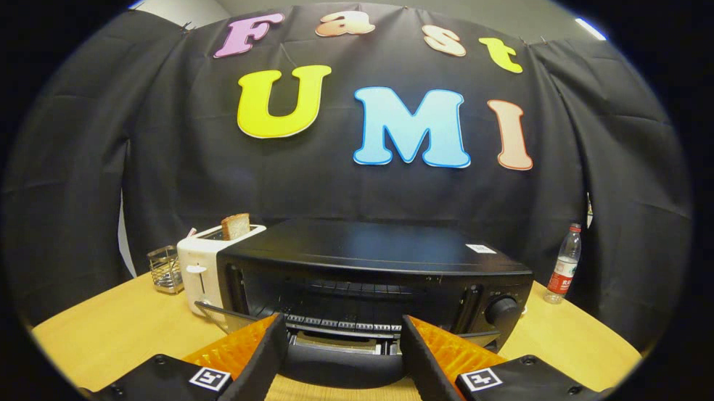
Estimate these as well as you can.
Range to pixel (x=503, y=336)? 7.1 inches
Does the gap between the lens and pixel (x=204, y=101) exceed 50 inches? no
What's the camera depth reading for pixel (x=503, y=90)? 27.8 inches
Distance from pixel (x=503, y=90) to pixel (x=222, y=296)? 42.6 inches
How far back from the lens is pixel (x=434, y=398)? 2.3 inches
Now find how far pixel (x=503, y=336) is from pixel (x=434, y=398). 7.7 inches
For pixel (x=538, y=263) and pixel (x=202, y=320), which is farther from the camera? pixel (x=538, y=263)
What's the distance from my viewpoint to pixel (x=222, y=296)? 8.2 inches
